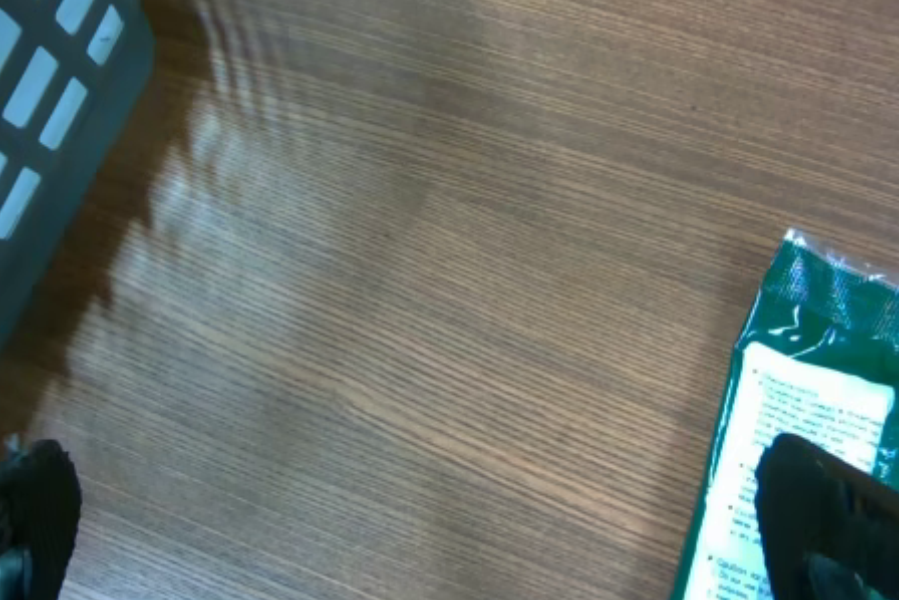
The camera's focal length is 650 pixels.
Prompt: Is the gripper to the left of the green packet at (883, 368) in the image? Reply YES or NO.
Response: YES

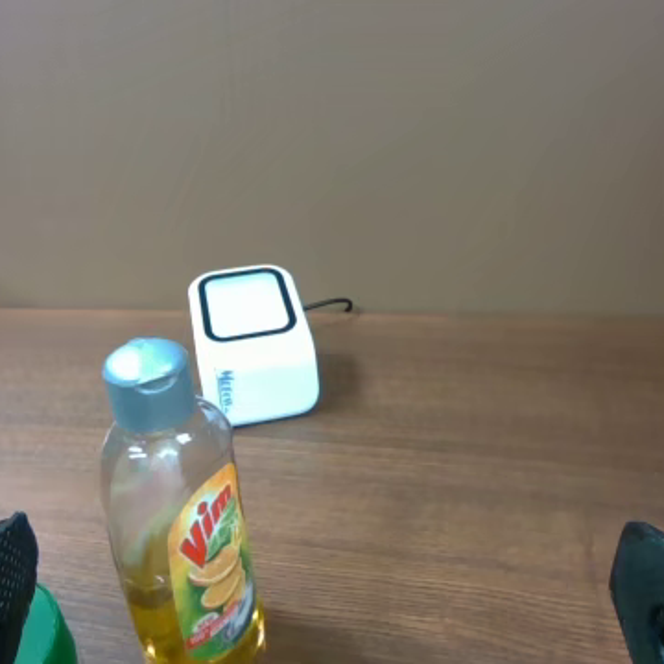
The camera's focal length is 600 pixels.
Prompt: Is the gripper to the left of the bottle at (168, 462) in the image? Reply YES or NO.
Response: NO

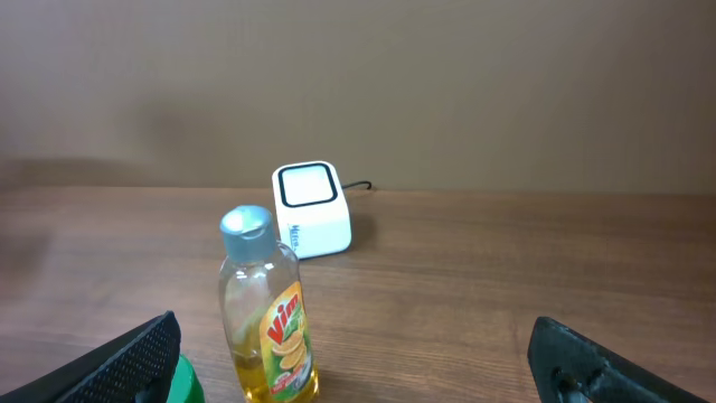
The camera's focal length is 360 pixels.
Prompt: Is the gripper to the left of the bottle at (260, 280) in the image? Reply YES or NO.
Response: NO

